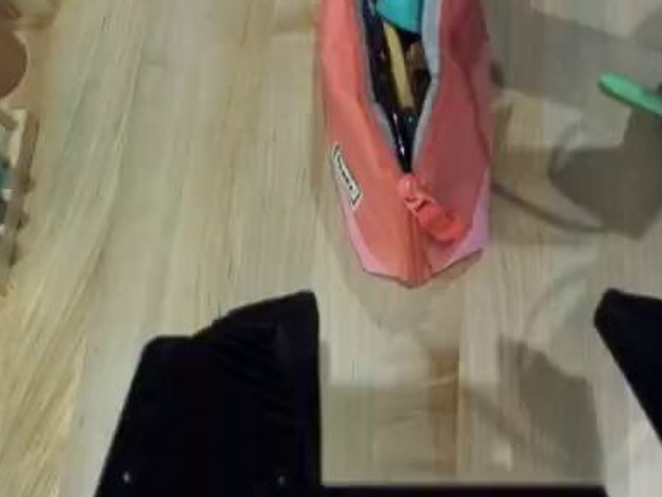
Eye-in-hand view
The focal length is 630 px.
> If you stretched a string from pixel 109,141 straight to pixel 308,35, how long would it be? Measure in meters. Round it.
0.15 meters.
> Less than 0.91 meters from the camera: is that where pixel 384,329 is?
Yes.
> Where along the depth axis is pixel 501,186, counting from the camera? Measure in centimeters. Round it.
39 centimeters.
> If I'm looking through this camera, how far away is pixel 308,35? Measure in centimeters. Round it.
43 centimeters.
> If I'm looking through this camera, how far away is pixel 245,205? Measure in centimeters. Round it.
40 centimeters.
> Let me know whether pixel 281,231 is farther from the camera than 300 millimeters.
Yes.
